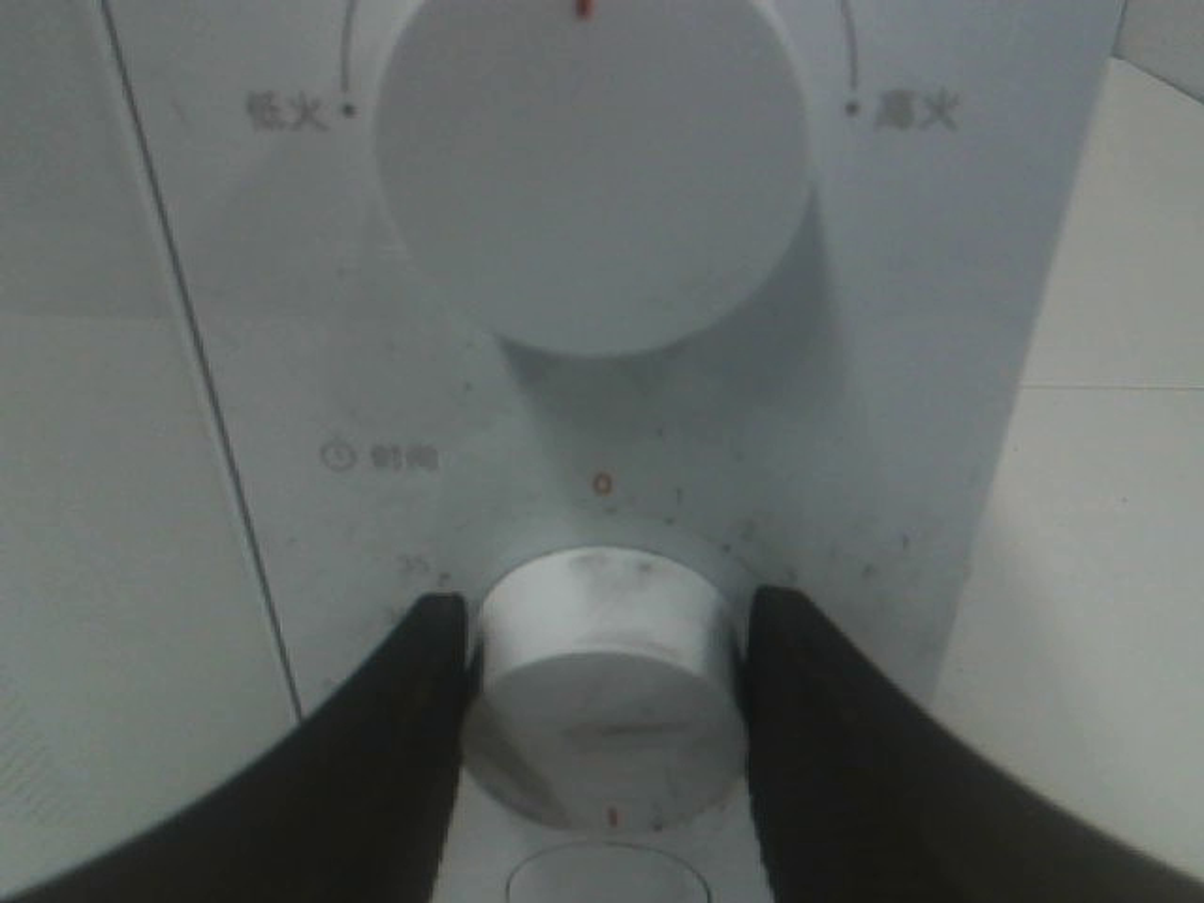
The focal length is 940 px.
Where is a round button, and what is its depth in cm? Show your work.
Pixel: (591, 164)
Edge pixels: (380, 177), (806, 177)
Span in pixels = 806 - 380 = 426 px
Physical span: about 3.5 cm
Distance = focal length * physical span / span in pixels = 940 * 3.5 / 426 = 7.7 cm
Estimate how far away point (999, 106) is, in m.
0.089
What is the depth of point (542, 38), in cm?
7.2
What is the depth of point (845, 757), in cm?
8.1
